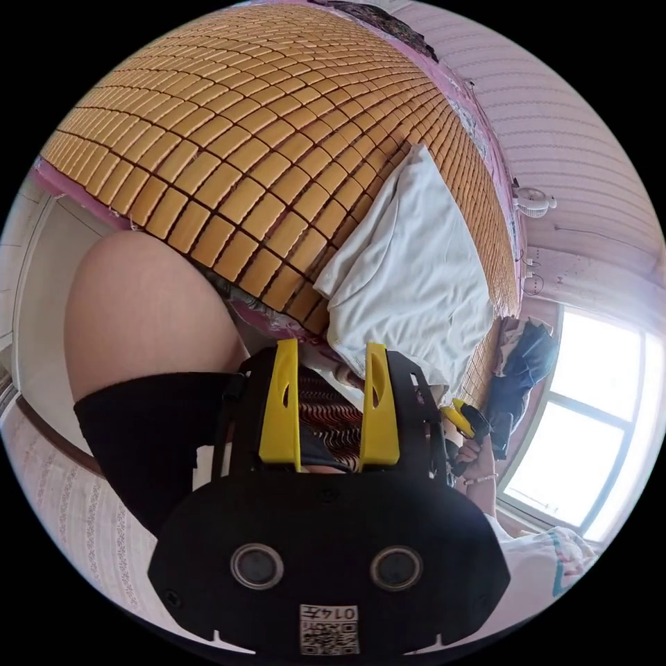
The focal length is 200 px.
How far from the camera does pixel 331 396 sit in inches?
19.17

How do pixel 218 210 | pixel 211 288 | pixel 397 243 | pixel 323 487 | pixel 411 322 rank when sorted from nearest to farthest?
1. pixel 323 487
2. pixel 218 210
3. pixel 211 288
4. pixel 397 243
5. pixel 411 322

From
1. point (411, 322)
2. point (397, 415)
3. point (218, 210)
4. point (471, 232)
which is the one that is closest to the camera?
point (397, 415)

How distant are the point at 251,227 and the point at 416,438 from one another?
0.166 metres

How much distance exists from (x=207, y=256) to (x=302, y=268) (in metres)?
0.078

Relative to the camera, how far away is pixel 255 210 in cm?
12.3

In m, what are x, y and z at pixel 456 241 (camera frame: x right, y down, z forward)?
(0.202, -0.164, 0.260)

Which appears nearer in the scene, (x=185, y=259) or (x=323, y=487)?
(x=323, y=487)

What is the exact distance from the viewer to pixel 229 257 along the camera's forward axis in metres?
0.128

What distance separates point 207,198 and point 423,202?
0.797 feet

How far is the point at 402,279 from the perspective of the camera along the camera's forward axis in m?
0.220

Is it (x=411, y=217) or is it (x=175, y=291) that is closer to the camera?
(x=175, y=291)

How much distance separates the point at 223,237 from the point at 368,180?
0.159 m

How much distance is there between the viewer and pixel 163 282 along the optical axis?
0.085 meters

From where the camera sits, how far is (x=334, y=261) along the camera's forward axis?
0.519 ft

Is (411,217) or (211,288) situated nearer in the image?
(211,288)

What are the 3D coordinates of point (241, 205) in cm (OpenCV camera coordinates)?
(-7.0, -10.2, 11.6)

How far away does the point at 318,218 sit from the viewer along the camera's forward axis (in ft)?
0.490

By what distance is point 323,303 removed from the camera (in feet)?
0.591

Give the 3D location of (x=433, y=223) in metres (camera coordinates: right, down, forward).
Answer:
(0.138, -0.162, 0.221)

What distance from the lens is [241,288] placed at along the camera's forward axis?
14.3 centimetres

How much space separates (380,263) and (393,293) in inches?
1.72
